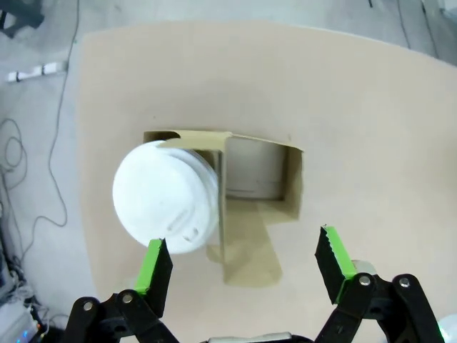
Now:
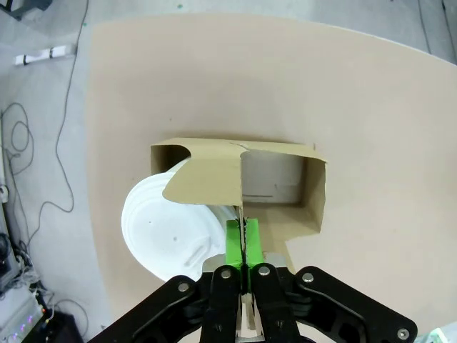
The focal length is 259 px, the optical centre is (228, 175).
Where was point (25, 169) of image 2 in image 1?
[18, 184]
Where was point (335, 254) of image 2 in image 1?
hidden
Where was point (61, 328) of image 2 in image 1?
[56, 342]
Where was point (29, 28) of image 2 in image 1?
[21, 45]
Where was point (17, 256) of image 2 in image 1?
[11, 271]
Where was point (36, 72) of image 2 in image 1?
[29, 88]
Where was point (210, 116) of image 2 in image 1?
[193, 116]
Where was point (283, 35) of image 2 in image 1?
[258, 41]
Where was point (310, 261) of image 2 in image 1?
[295, 253]
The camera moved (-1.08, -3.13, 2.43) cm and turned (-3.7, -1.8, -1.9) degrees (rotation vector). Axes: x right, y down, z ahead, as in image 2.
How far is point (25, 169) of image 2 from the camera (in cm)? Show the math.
In image 1: (18, 184)
Lens distortion: too large to triangulate
Estimated depth ≈ 125.9 cm
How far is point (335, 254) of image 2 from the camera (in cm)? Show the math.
In image 1: hidden, so can't triangulate
Estimated depth ≈ 36.9 cm
